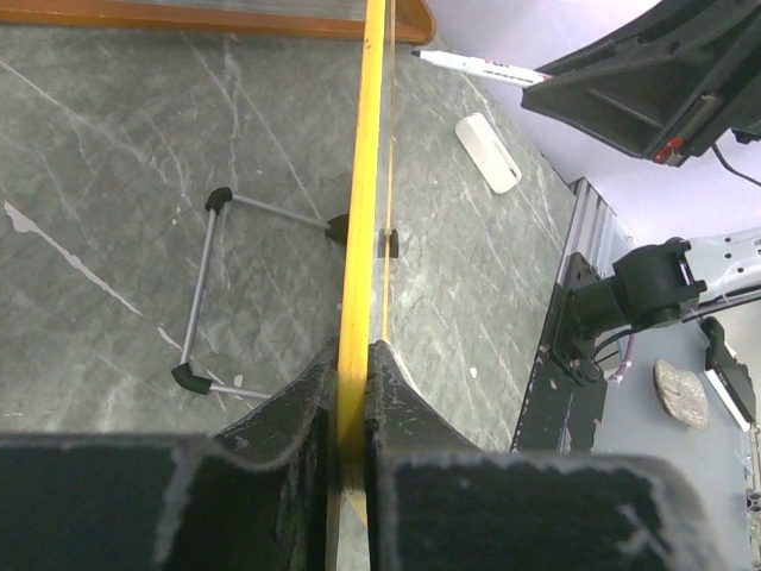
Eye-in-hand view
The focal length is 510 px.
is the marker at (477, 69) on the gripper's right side Yes
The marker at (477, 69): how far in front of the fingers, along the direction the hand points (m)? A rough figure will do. The forward distance from the fingertips along the gripper's pointing direction to the marker at (477, 69) is 0.21 m.
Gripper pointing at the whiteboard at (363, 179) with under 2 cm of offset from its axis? No
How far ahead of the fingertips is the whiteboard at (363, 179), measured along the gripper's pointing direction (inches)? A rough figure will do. In the gripper's forward direction, the gap from the tips to the whiteboard at (363, 179) measures 1 in.
